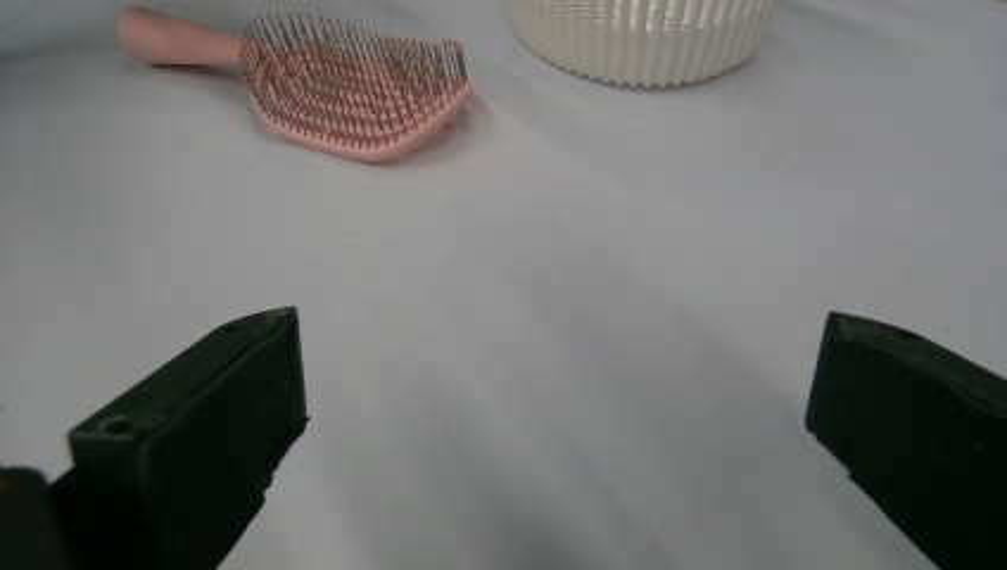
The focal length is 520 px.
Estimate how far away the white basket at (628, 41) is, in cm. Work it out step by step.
Real size ≈ 11.6 cm
Opposite edges: (526, 43), (756, 43)
Size in the image = 756 - 526 = 230 px
Distance from the camera = focal length * real size / size in the image = 520 * 11.6 / 230 = 26.2 cm
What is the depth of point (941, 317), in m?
0.167
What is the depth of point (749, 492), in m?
0.138
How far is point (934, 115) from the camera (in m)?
0.231
